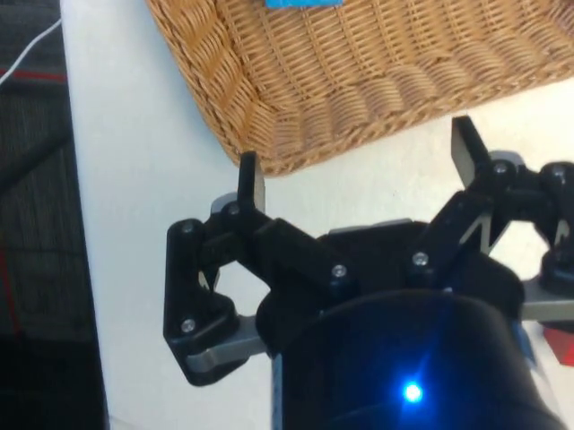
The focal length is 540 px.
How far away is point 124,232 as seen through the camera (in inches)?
20.47

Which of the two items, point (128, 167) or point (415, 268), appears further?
point (128, 167)

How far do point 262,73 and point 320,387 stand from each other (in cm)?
35.5

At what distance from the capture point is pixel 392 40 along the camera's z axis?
41.4cm

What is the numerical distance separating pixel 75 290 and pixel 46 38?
678 mm

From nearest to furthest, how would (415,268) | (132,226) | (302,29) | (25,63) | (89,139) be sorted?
1. (415,268)
2. (302,29)
3. (89,139)
4. (132,226)
5. (25,63)

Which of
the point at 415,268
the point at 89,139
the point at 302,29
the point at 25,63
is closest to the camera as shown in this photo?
the point at 415,268

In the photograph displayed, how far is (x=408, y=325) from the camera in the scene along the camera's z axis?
113 millimetres

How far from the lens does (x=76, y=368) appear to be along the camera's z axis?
61.86 inches

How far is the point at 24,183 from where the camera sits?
1392 mm

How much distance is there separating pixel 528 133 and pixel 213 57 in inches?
10.36

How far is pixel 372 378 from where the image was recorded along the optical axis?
106 millimetres

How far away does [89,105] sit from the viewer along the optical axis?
18.28 inches

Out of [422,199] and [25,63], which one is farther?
[25,63]

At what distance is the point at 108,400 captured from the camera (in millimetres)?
623

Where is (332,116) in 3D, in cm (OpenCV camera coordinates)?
(3.4, -8.4, 42.4)

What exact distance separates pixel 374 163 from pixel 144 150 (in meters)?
0.20

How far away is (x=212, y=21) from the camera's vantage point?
1.335 feet

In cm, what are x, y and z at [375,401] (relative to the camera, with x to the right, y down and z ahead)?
(1.6, 3.3, 10.1)

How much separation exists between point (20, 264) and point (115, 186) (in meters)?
1.18

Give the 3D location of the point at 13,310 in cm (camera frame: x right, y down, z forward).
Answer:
(-79.6, 24.8, 158.9)

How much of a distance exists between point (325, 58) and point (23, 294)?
141.6 cm

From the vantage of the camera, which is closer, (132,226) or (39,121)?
(132,226)
